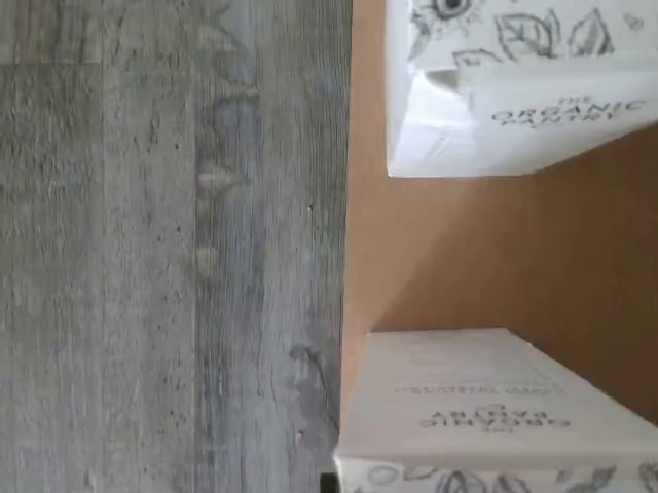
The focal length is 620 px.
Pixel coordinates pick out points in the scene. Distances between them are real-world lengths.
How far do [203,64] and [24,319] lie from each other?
0.19 m

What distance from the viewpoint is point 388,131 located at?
0.898 feet

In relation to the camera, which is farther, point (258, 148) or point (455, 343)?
point (258, 148)

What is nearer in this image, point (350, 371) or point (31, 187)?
point (350, 371)

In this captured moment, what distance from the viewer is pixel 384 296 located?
296 millimetres

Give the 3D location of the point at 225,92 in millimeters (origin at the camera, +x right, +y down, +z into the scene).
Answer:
(-66, -97, 365)

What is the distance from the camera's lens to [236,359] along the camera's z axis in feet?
1.22

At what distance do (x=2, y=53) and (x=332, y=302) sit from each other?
9.65 inches

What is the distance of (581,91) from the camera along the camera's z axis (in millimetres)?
115

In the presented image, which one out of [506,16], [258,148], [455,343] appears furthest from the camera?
[258,148]

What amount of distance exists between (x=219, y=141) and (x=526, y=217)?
18.3 centimetres

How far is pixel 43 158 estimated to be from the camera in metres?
0.37

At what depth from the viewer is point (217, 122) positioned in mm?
366

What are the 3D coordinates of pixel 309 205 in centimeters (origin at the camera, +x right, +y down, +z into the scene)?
(-1.7, -3.1, 36.6)

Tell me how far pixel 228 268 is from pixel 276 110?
0.320ft

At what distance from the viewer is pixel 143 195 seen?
369 millimetres

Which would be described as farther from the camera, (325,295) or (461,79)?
(325,295)

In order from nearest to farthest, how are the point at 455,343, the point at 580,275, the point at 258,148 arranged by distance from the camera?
the point at 455,343
the point at 580,275
the point at 258,148

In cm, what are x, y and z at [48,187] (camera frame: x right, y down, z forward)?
(-17.2, -4.2, 37.1)

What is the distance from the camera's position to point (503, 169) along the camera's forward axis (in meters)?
0.26

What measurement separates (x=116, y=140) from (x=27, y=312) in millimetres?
116

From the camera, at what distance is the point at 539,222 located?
0.948 ft

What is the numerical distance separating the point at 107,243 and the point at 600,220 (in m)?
0.27
